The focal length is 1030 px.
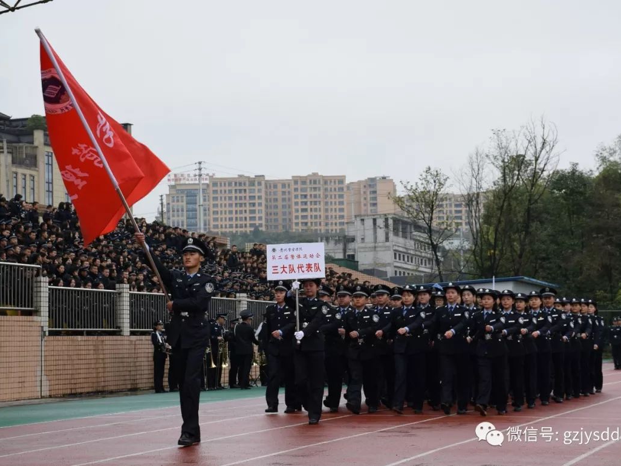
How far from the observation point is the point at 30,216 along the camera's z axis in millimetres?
27741

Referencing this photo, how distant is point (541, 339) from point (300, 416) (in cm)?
563

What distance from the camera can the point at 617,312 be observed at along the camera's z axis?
51174 millimetres

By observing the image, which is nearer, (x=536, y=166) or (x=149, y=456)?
(x=149, y=456)

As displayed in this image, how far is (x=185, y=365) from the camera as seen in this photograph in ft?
39.2

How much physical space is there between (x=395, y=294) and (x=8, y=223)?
1125 cm

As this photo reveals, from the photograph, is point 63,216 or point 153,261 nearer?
point 153,261

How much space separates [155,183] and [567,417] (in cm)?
743

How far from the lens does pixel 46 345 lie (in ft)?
73.0

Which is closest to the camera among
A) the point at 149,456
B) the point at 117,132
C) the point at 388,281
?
the point at 149,456

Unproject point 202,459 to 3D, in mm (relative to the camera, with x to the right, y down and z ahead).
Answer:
(-1120, 2350, 10717)

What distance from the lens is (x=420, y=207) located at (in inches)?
2052

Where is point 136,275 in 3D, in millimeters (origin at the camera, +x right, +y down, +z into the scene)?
(-4528, 1108, 26789)

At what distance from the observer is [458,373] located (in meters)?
16.8

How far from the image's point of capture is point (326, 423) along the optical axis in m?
14.9

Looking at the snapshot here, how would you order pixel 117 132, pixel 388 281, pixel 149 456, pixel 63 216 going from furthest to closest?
pixel 388 281 > pixel 63 216 > pixel 117 132 > pixel 149 456

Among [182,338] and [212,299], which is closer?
[182,338]

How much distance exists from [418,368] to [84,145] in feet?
23.1

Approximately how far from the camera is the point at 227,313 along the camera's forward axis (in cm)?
2992

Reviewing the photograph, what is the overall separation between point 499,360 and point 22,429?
24.6 ft

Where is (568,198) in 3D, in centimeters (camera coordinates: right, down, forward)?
(1622, -215, 6473)

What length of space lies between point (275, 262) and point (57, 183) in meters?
43.7

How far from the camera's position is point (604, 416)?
16.2 meters
